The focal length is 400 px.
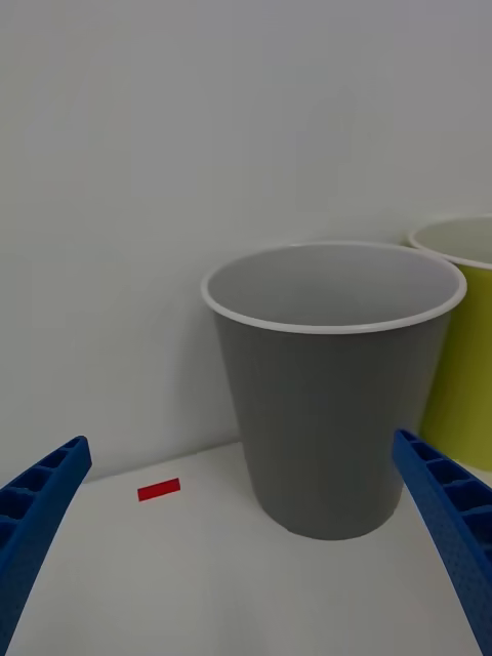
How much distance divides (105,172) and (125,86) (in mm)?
70

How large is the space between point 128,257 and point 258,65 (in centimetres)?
20.6

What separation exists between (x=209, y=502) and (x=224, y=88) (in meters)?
0.399

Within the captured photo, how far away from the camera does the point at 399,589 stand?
1.069ft

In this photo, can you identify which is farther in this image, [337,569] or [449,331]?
[449,331]

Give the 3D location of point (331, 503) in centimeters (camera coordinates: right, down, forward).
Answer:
(7.5, 15.1, 34.8)

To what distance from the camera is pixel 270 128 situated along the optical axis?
37.0cm

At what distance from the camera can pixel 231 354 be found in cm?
31.7

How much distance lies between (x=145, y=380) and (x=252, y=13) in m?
0.356

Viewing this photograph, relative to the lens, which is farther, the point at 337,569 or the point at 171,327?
the point at 171,327

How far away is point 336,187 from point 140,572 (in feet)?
1.352

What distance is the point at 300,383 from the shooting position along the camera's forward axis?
0.924 feet

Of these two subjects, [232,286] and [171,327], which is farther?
[171,327]

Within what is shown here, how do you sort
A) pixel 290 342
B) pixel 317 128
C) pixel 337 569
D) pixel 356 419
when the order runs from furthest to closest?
1. pixel 317 128
2. pixel 337 569
3. pixel 356 419
4. pixel 290 342

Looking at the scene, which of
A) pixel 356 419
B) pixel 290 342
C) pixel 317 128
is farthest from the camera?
pixel 317 128

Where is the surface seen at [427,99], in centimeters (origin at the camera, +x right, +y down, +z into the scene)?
(18.5, -23.2, 40.3)

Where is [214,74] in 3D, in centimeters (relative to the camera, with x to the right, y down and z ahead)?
(-2.5, -21.8, 34.1)

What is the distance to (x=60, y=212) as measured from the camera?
0.349 m

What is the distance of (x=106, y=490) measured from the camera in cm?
45.1

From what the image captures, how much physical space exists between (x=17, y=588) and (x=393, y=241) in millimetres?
456

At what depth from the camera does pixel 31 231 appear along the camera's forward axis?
1.143 feet

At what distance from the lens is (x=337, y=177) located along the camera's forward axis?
40.7 centimetres

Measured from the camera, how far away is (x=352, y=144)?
0.398 meters
